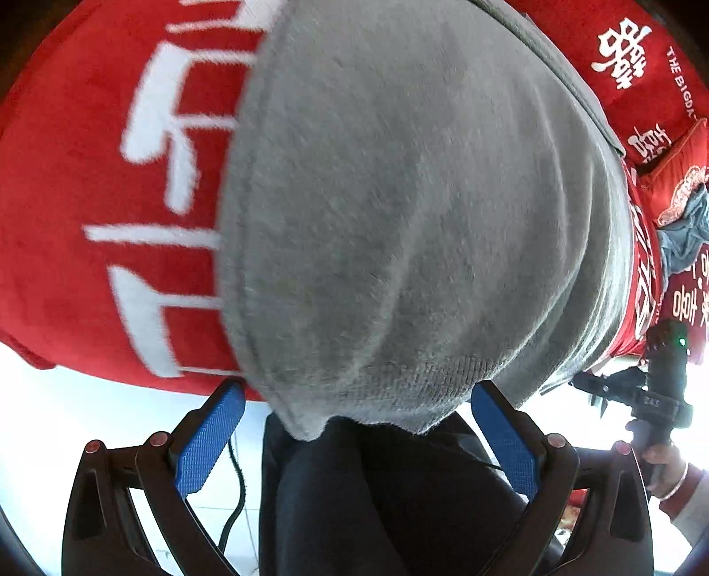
Seen from the camera, the spot at pixel (225, 238) lies at a depth of 10.3 cm.
Seen from the camera, the spot at pixel (186, 153) lies at a depth of 8.6 cm.
Seen from the camera, the spot at pixel (486, 424) lies at a depth of 9.5 cm.
Seen from the camera, the spot at pixel (261, 292) lies at a depth of 11.7 cm.
